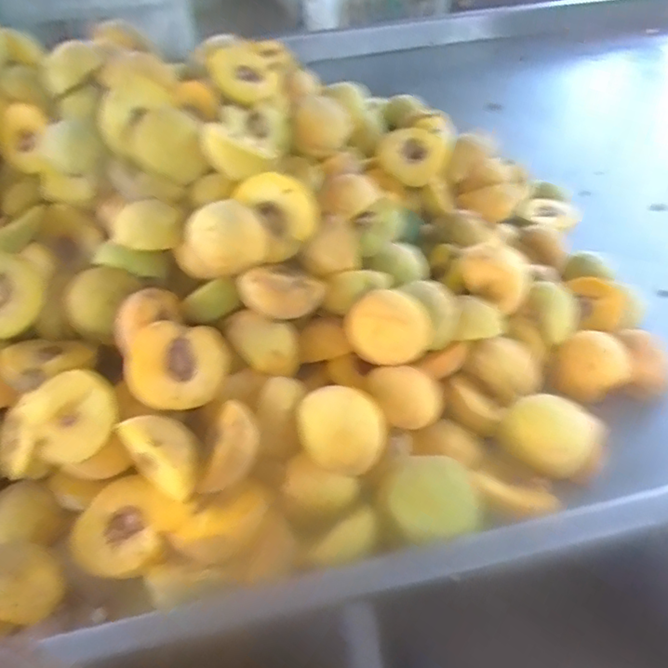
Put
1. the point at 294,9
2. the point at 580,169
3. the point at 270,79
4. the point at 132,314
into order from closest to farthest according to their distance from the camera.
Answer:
the point at 132,314
the point at 270,79
the point at 580,169
the point at 294,9

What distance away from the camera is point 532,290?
549 mm

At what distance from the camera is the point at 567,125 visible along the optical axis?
102.5 cm

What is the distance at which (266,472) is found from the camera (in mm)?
421

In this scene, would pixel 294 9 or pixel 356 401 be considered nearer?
pixel 356 401

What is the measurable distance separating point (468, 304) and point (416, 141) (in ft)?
0.711

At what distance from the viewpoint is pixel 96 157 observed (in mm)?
508

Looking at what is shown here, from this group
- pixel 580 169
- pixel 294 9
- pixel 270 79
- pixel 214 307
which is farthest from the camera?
pixel 294 9

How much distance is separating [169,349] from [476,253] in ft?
0.953

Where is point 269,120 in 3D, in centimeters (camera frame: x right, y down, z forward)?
(-6.1, -20.0, 53.9)

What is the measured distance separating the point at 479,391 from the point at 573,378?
0.298 feet

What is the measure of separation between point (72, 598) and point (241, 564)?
0.430ft

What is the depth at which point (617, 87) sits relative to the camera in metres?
1.153

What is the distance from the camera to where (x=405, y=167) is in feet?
1.998

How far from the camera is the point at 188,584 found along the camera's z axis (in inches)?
15.44

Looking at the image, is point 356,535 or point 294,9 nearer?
point 356,535

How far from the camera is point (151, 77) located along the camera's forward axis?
523 millimetres

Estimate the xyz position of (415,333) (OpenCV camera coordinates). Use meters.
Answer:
(0.066, 0.000, 0.468)

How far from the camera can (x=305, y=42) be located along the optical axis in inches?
43.54

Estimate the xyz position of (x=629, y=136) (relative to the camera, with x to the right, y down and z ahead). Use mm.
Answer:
(507, -339, 988)

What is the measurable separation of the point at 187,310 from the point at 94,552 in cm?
20.0

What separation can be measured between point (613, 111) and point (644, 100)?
0.332 ft
